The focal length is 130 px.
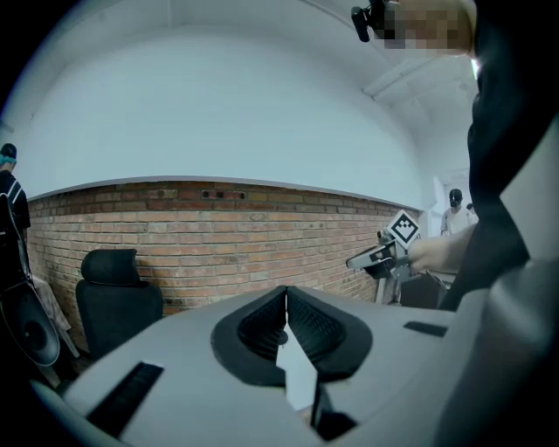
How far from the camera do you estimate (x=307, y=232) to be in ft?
2.847

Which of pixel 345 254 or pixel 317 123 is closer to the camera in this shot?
pixel 317 123

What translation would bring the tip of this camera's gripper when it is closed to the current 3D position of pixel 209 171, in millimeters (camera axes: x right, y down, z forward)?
(-321, -278, 404)

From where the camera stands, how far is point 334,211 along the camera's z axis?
0.960 meters

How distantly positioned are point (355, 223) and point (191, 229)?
1187mm

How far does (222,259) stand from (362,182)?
1.085m

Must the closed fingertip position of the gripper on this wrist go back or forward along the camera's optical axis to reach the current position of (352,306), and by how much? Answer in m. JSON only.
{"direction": "back", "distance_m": 0.042}

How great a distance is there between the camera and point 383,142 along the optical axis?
3.576 ft

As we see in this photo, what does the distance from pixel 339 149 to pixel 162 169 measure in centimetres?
102.9

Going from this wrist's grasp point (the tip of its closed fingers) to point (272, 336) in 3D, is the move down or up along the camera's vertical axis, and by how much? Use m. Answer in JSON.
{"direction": "down", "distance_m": 0.035}

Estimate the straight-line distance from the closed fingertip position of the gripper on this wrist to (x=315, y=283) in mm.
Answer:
910

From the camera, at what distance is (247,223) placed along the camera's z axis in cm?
72.1

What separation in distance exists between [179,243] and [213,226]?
20.3 centimetres

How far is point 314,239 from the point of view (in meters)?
0.889

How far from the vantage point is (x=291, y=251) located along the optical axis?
0.821m

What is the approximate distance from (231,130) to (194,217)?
477 mm

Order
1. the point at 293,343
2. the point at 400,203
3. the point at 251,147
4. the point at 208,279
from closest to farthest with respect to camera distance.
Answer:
the point at 293,343
the point at 251,147
the point at 208,279
the point at 400,203

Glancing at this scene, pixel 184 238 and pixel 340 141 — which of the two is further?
pixel 340 141

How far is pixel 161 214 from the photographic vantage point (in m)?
0.545

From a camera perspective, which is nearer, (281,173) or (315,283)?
(281,173)

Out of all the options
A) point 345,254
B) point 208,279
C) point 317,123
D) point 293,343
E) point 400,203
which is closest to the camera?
point 293,343

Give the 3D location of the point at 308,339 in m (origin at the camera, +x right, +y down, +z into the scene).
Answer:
(0.020, 0.083, 0.075)

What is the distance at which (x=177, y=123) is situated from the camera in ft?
1.445

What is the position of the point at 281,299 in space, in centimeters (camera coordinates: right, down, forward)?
(0.1, 6.2, 9.9)

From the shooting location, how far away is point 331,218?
3.105ft

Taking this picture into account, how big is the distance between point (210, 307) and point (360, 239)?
1.271 metres

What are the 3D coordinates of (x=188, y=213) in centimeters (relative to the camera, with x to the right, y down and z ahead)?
(-48.1, -4.9, 60.2)
